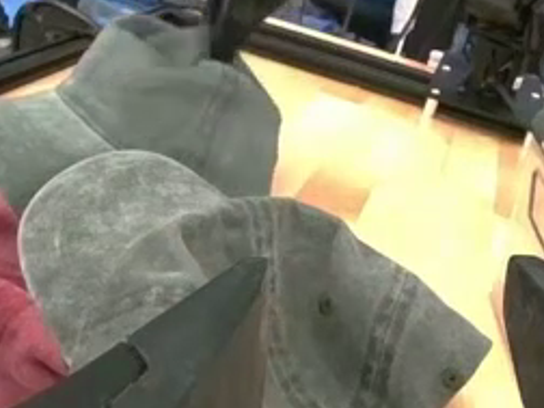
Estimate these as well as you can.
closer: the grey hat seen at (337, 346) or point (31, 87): The grey hat seen at (337, 346)
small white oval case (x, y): No small white oval case in this image
